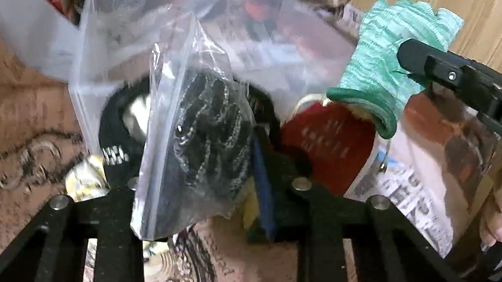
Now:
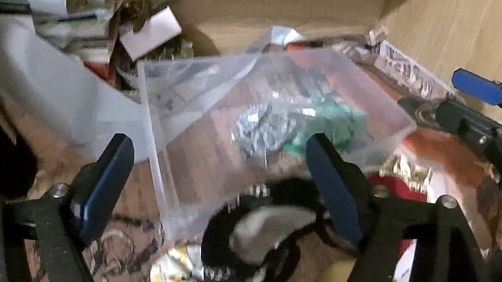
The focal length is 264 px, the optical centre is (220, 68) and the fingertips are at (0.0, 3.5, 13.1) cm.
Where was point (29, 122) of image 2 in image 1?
out of view
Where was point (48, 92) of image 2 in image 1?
[7, 14]
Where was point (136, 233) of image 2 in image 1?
[65, 145]
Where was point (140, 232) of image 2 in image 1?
[69, 144]
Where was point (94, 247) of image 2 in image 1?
[25, 158]
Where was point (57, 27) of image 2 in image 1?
out of view
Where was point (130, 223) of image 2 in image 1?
[61, 136]
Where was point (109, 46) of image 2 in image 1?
out of view
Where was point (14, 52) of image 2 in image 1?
out of view
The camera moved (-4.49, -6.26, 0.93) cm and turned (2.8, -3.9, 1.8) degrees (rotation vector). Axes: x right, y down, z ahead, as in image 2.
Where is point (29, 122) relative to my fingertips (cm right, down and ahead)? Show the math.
In image 1: out of view, so can't triangulate
Depth ~ 18.7 cm
Right of the camera ~ -17.1 cm
Down from the camera ~ 4.9 cm
From the fingertips = (right, down, depth) - fingertips = (-17.1, 4.9, 18.7) - (0.0, 3.5, 13.1) = (-17.1, 1.4, 5.6) cm
Would closing now pinch that exact spot? no
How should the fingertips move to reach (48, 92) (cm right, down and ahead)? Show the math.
In image 1: (7, 14)
Lens distortion: too large to triangulate
Depth ~ 21.9 cm
Right of the camera ~ -16.9 cm
Down from the camera ~ 2.3 cm
From the fingertips = (right, down, depth) - fingertips = (-16.9, 2.3, 21.9) - (0.0, 3.5, 13.1) = (-16.9, -1.2, 8.8) cm
Would closing now pinch that exact spot? no
